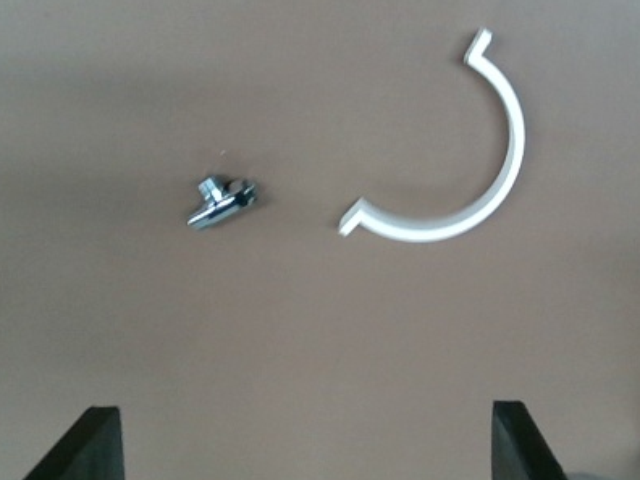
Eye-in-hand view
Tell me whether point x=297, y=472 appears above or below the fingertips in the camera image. Below.
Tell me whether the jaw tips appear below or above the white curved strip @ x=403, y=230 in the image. Below.
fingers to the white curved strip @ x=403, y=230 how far Roughly 35.7 cm.
